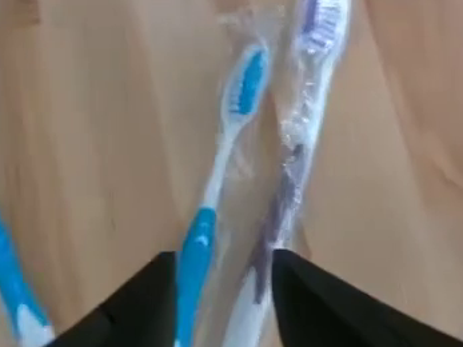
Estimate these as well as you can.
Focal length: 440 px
1. Distance of the blue-handled brush at x=248, y=78 from the lens?
(A) 0.339 m
(B) 0.074 m
(C) 0.727 m
(D) 0.158 m
(D)
2. What lateral offset separates the blue-handled brush at x=248, y=78 from the gripper's fingertips?
0.010 m right.
3. wrist cam: the blue-handled brush at x=248, y=78 above or below the jaws' center line, how far
(A) 0.041 m down
(B) 0.041 m up
(B)
